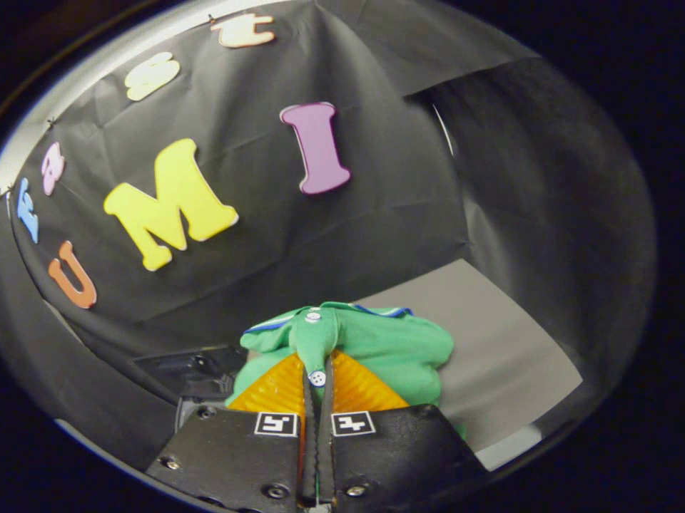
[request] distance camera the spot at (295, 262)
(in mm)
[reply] roughly 650 mm
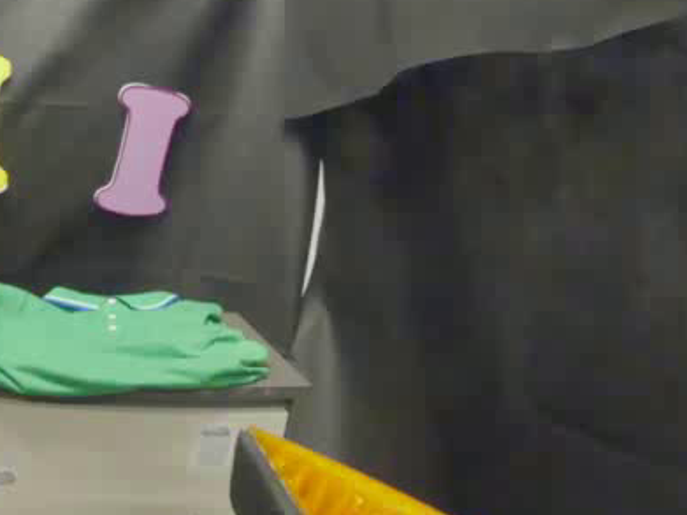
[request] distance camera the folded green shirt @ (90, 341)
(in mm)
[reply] roughly 529 mm
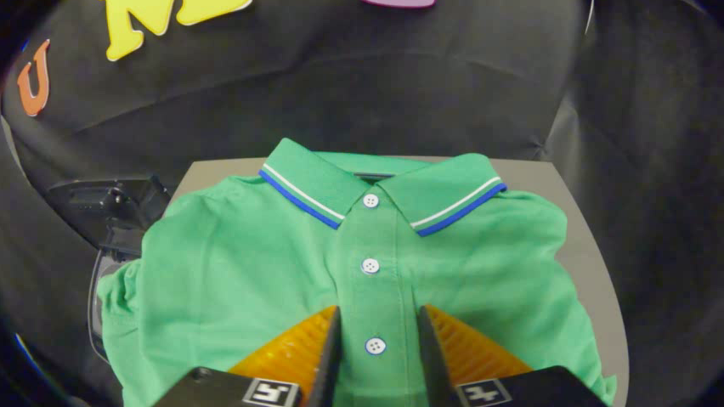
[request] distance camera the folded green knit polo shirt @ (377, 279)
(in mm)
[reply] roughly 130 mm
